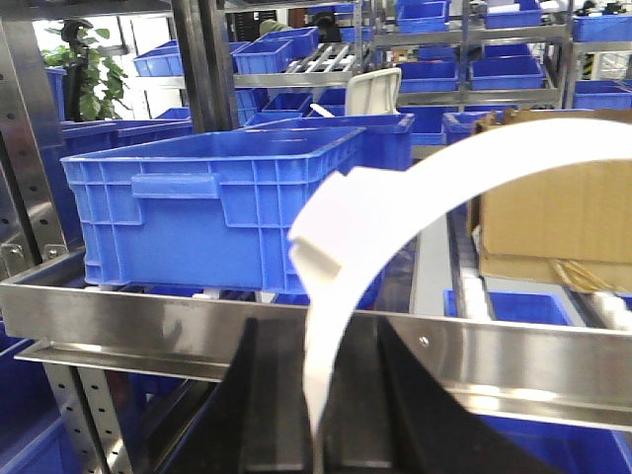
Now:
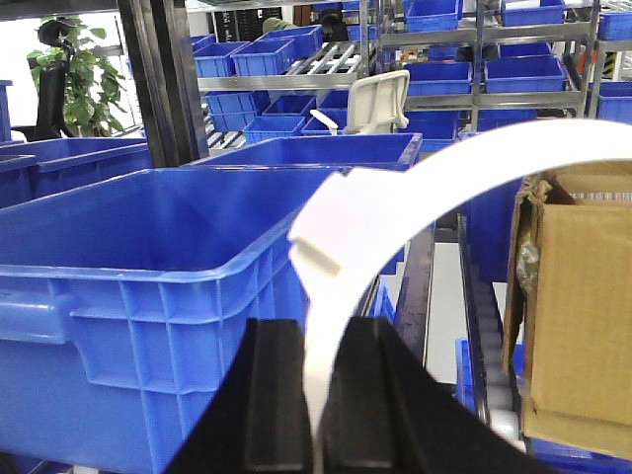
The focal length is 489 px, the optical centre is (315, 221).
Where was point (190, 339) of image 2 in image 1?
[288, 196]
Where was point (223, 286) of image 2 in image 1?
[309, 164]
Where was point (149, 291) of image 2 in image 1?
[266, 167]
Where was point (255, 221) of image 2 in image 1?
hidden
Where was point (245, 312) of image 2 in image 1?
[315, 187]
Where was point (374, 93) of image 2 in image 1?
[369, 88]
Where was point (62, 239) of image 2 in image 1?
hidden
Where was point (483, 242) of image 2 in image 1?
hidden
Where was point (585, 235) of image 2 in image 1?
hidden
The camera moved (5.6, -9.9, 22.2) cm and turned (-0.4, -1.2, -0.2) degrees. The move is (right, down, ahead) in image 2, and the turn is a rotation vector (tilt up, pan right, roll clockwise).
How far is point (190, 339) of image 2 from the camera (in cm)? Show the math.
In image 1: (288, 196)
Lens distortion: small
With the camera's turn undone = (288, 196) rotated by (0.4, 1.2, 0.2) degrees = (298, 193)
Parallax in y = 193 - 339 = -146 px
Pixels from centre = 193 - 221 = -28 px
Depth = (focal length · move down - pixels from centre · move ahead) / parallax = (489 · (-9.9) - (-28) · 22.2) / (-146) = (-4841.1 - (-621.6)) / (-146) = -4219.5 / (-146) = 28.9 cm
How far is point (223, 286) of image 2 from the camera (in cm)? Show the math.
In image 1: (309, 164)
Lens distortion: small
With the camera's turn undone = (309, 164) rotated by (0.4, 1.2, 0.2) degrees = (319, 161)
Parallax in y = 161 - 286 = -125 px
Pixels from centre = 161 - 221 = -60 px
Depth = (focal length · move down - pixels from centre · move ahead) / parallax = (489 · (-9.9) - (-60) · 22.2) / (-125) = (-4841.1 - (-1332)) / (-125) = -3509.1 / (-125) = 28.1 cm
